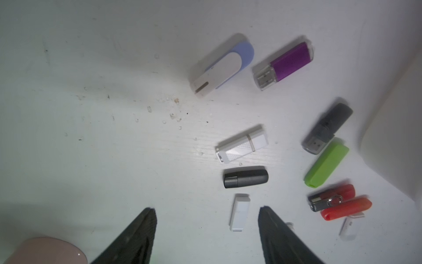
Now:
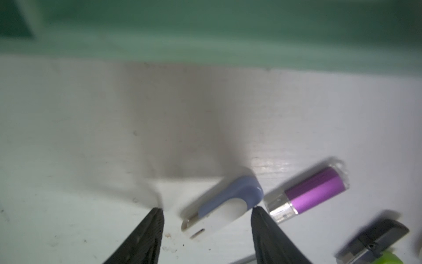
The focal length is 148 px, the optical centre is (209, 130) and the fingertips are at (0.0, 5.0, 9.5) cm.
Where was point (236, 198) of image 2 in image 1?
[235, 53]
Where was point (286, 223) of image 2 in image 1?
[267, 91]
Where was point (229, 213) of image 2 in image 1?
[229, 67]
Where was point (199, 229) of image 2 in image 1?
[204, 82]
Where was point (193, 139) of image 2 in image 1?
out of view
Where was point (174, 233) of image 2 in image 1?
[182, 97]
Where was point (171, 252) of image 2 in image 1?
[176, 121]
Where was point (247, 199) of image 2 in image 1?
[242, 55]
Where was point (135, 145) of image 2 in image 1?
out of view
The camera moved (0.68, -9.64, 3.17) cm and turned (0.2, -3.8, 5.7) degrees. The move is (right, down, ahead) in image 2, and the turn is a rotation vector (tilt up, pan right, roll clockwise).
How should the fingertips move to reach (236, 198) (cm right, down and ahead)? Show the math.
In image 1: (235, 53)
Lens distortion: small
With the camera's turn undone = (235, 53) rotated by (-0.2, 3.8, -5.7) degrees = (237, 50)
Shift in y = 50 - 198 = -148 px
Pixels from centre = 50 - 130 = -80 px
Depth = (focal length × move down - pixels from centre × move ahead) / shift = (148 × (-9.64) - (-80) × 3.17) / (-148) = (-1426.72 - (-253.6)) / (-148) = -1173.12 / (-148) = 7.9 cm
Right of the camera ≈ 1.5 cm
Down from the camera ≈ 3.5 cm
Offset = (right, down, depth) - fingertips = (1.5, 3.5, 7.9) - (0.0, 5.0, 9.5) = (1.5, -1.5, -1.6) cm
Between the fingers? no
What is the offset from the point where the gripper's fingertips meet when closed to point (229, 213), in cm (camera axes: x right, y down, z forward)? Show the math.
In image 1: (229, 67)
Lens distortion: small
With the camera's turn undone = (229, 67) rotated by (-0.2, 3.8, -5.7) degrees = (233, 65)
Shift in y = 65 - 213 = -148 px
Pixels from centre = 65 - 130 = -65 px
Depth = (focal length × move down - pixels from centre × move ahead) / shift = (148 × (-9.64) - (-65) × 3.17) / (-148) = (-1426.72 - (-206.05)) / (-148) = -1220.67 / (-148) = 8.2 cm
Right of the camera ≈ 1.1 cm
Down from the camera ≈ 4.3 cm
Offset = (right, down, depth) - fingertips = (1.1, 4.3, 8.2) - (0.0, 5.0, 9.5) = (1.1, -0.7, -1.3) cm
Between the fingers? maybe
